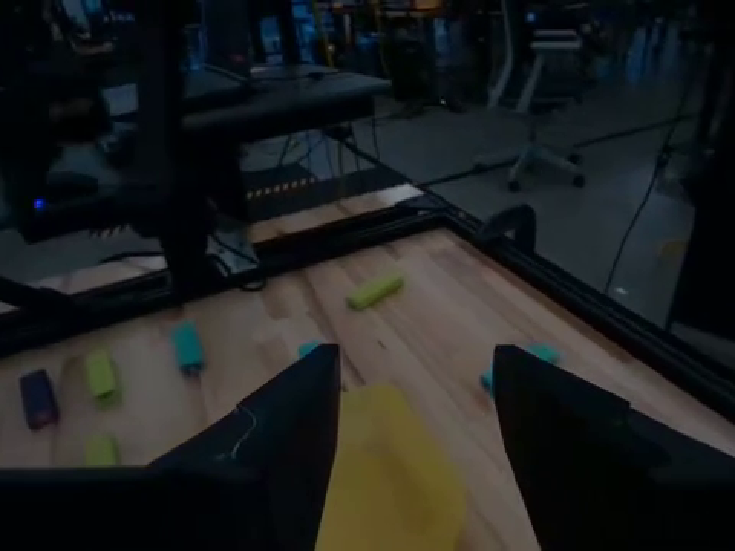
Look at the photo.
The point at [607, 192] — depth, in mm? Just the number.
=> 2796
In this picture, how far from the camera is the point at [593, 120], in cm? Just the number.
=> 379.0
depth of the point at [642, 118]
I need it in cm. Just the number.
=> 370.5
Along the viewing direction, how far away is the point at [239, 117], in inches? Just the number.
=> 35.1
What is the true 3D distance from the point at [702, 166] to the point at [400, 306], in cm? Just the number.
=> 302.5
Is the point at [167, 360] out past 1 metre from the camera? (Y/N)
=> N
